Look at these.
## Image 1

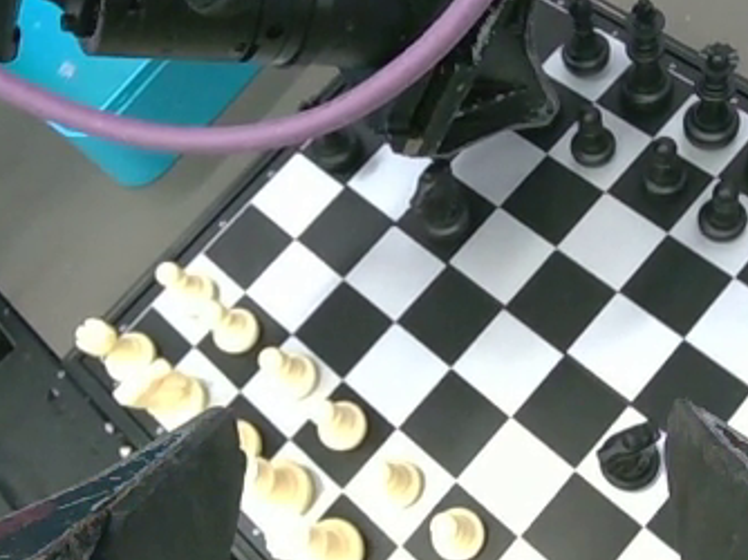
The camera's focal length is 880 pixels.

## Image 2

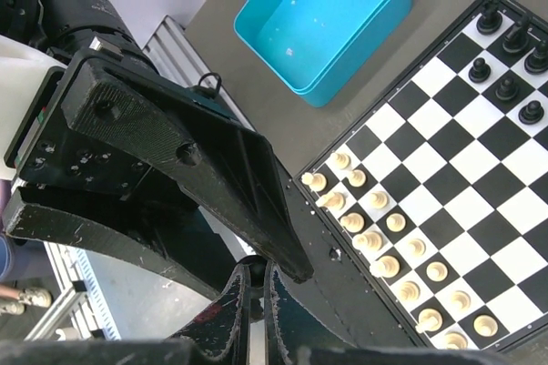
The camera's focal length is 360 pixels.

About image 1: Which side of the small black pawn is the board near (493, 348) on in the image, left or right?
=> left
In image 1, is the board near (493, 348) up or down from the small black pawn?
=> down
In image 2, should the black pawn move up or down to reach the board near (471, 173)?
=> down
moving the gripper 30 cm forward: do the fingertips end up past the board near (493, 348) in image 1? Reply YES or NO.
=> YES
